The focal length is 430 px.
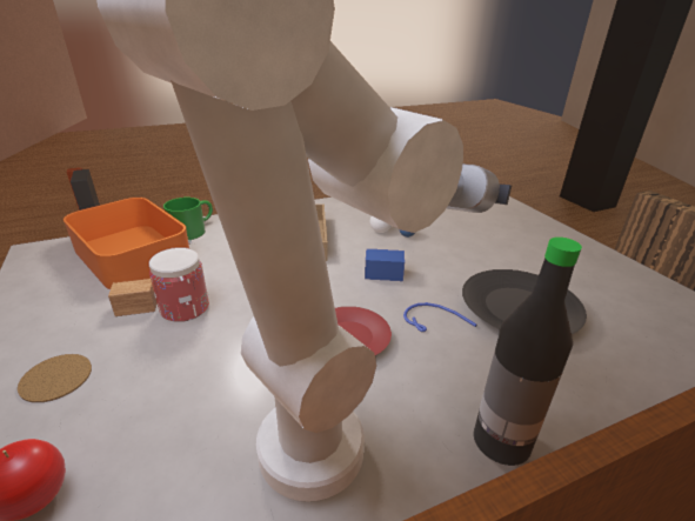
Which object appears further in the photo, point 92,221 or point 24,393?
point 92,221

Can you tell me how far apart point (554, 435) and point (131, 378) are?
0.626 metres

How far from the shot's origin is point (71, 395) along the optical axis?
631 millimetres

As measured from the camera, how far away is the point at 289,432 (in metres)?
0.488

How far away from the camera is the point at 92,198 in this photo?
65.05 inches

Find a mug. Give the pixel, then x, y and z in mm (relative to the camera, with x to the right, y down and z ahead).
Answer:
(189, 215), at (-374, -106, 1024)

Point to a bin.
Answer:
(121, 235)

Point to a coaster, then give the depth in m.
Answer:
[54,378], 0.655 m

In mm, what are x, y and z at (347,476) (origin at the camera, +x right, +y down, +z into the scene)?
(0, 256, 505)

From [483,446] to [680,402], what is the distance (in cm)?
29.0

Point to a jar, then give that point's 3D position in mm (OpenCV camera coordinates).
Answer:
(179, 285), at (-289, 43, 739)

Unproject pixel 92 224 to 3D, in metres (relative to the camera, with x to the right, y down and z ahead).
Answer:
(-0.607, -0.086, 1.024)

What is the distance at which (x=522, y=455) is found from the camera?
0.540 m

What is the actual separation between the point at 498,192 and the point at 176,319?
0.581m

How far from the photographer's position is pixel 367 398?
2.095 ft

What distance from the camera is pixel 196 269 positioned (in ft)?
2.498

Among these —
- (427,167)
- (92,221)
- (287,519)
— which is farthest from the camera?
(92,221)

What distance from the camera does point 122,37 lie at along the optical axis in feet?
0.894

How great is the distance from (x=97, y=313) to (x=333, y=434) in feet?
1.805

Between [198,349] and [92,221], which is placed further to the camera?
[92,221]

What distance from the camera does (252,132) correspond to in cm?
28.2
